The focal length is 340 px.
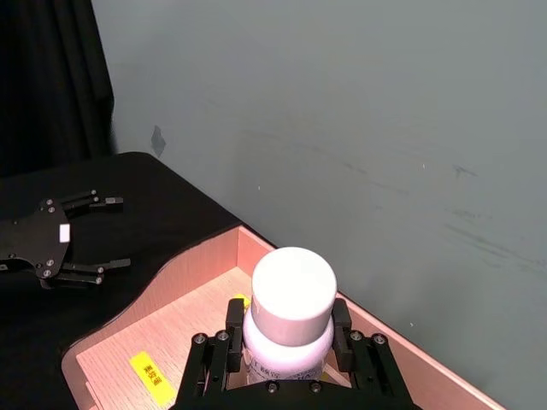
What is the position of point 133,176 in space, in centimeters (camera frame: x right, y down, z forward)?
(-29.1, -6.1, 70.9)

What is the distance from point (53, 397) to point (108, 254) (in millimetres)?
211

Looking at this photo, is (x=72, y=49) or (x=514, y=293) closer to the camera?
(x=514, y=293)

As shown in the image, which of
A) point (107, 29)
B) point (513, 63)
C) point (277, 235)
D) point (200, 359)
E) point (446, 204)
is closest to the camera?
point (200, 359)

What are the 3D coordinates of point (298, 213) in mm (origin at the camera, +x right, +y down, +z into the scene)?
(40, 13, 500)

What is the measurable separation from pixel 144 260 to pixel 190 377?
0.406 meters

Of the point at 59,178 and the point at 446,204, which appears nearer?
the point at 446,204

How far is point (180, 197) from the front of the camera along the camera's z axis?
0.652 metres

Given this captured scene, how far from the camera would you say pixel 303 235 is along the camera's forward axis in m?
0.508

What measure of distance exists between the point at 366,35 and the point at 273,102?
160 mm

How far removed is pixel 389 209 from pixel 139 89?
0.617 metres

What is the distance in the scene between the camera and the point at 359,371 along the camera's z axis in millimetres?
127

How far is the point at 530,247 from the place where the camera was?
29.6 centimetres

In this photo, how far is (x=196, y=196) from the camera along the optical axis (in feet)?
2.175

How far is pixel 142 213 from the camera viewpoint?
0.595 metres

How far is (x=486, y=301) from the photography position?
340 mm

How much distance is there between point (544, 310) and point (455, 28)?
26.4cm

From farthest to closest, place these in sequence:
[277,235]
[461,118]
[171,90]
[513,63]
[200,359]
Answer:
[171,90] > [277,235] > [461,118] > [513,63] > [200,359]

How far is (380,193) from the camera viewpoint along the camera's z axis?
0.389 metres

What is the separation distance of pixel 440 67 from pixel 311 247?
11.47 inches

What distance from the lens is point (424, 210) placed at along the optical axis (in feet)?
1.172

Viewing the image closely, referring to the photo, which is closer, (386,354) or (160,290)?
(386,354)

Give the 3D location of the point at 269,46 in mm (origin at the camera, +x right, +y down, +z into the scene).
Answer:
(-2, -207, 437)
